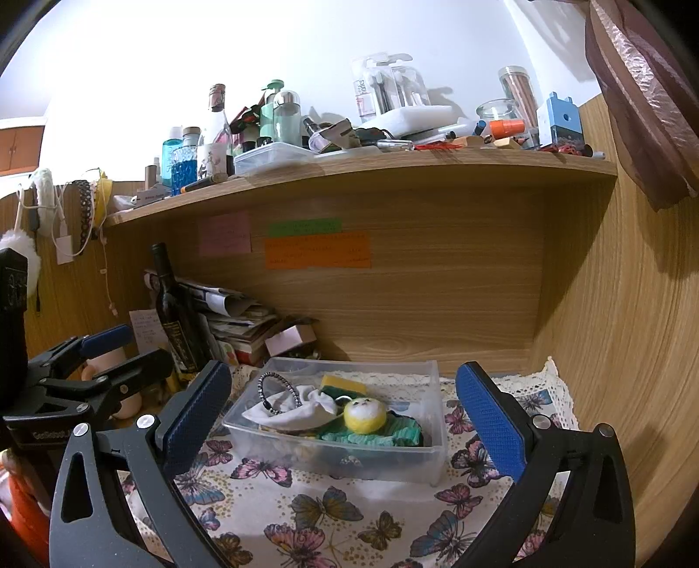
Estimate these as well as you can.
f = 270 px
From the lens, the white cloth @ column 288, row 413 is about 11 inches away.
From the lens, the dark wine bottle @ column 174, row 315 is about 15 inches away.
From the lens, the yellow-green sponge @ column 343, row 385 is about 15 inches away.
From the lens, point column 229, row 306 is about 18 inches away.
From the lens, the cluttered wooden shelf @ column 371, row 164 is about 9 inches away.
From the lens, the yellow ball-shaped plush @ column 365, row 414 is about 11 inches away.
